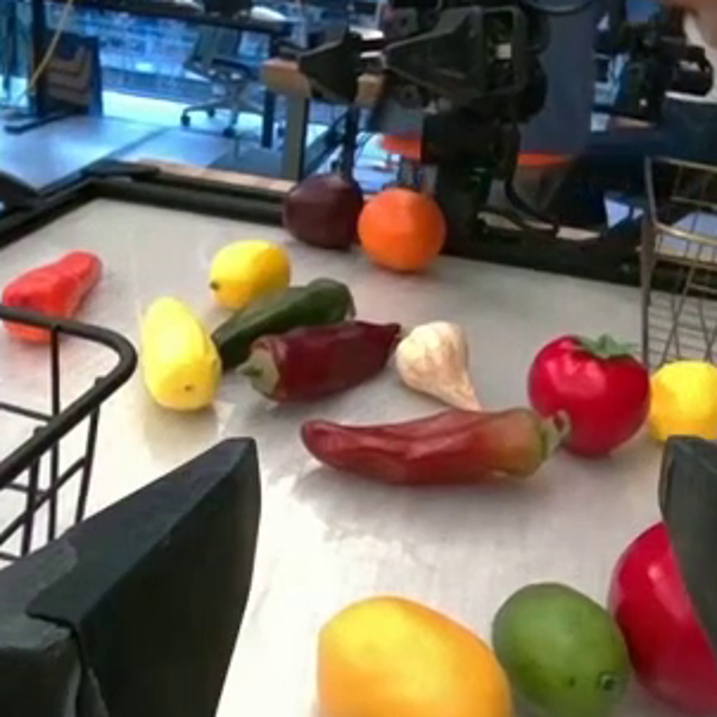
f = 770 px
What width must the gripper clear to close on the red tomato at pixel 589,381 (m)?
Around 0.068 meters.
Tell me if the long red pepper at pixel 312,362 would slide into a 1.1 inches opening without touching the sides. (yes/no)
No.
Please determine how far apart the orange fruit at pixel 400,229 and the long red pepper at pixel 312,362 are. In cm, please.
Around 24.1 centimeters.
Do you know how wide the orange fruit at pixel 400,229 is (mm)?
Around 74 millimeters.
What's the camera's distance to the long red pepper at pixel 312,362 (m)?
Around 0.448 meters.
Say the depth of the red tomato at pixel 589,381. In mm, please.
Around 427 millimeters.
